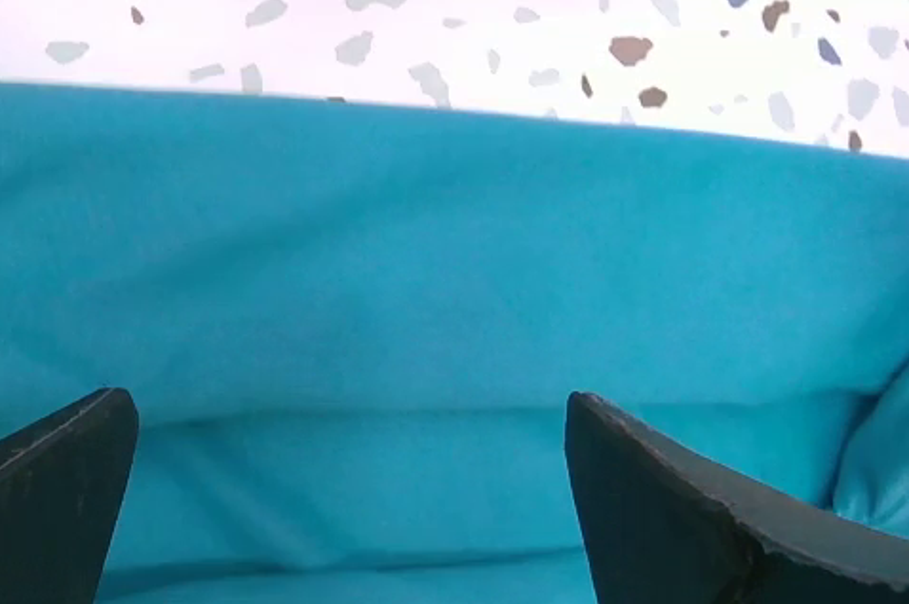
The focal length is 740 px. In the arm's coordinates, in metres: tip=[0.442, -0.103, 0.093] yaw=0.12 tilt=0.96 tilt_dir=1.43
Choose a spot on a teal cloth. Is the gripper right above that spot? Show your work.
Teal cloth: at (348, 304)
Spot straight below the gripper: (268, 387)
Error right in the image ≈ 0.025 m
Error up in the image ≈ 0.025 m
Image right, in the arm's axes = (cos(yaw), sin(yaw)) = (cos(0.12), sin(0.12)) = (0.993, 0.120)
Image up, in the arm's axes = (-sin(yaw), cos(yaw)) = (-0.120, 0.993)
Move = error right × image right + error up × image up = 0.025 × (0.993, 0.120) + 0.025 × (-0.120, 0.993) = (0.022, 0.028) m
New position = tip + move = (0.442, -0.103) + (0.022, 0.028) = (0.464, -0.075) m
Length of the move = √(0.022² + 0.028²) = 0.036 m
Lined up (within 0.02 m)? 0.036 ≥ 0.02, so no
